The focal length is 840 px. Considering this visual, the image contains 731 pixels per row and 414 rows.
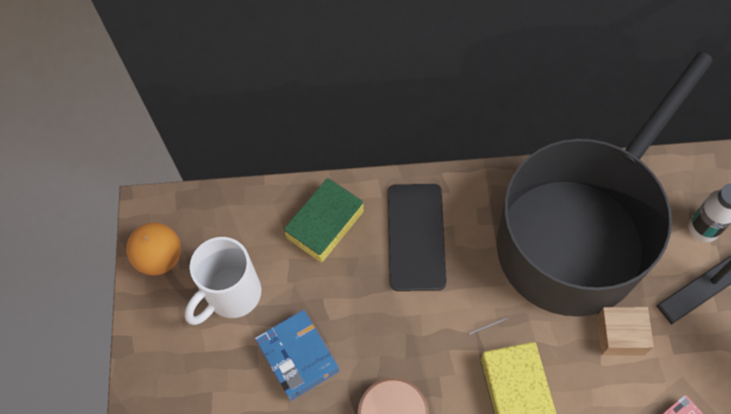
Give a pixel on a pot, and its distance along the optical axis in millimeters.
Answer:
[589,216], 1134 millimeters

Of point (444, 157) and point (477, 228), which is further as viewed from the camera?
point (444, 157)

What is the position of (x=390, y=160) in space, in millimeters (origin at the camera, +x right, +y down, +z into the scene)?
(50, -90, 1642)

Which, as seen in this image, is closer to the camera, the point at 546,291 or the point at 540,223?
the point at 546,291

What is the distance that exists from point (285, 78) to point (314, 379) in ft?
1.749

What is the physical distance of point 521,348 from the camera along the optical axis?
1.030 m

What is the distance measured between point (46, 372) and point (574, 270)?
1127mm

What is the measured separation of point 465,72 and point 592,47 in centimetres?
20.3

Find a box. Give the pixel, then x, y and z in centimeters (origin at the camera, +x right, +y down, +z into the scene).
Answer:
(297,354), at (-8.4, 18.3, 104.2)

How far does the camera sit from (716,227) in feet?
3.525

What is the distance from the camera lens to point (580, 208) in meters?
1.140

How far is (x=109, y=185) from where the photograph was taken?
6.148ft

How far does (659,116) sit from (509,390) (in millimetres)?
390

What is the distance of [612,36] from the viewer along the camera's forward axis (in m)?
1.313

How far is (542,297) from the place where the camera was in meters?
1.052

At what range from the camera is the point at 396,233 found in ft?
3.699

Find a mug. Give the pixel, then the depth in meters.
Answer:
[222, 273], 1.114 meters

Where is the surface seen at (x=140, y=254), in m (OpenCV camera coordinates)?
(-0.286, 0.061, 1.070)

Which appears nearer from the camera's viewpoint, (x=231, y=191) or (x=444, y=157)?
(x=231, y=191)

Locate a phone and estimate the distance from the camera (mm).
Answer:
[416, 237], 1124 mm

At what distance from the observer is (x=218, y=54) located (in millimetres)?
1282
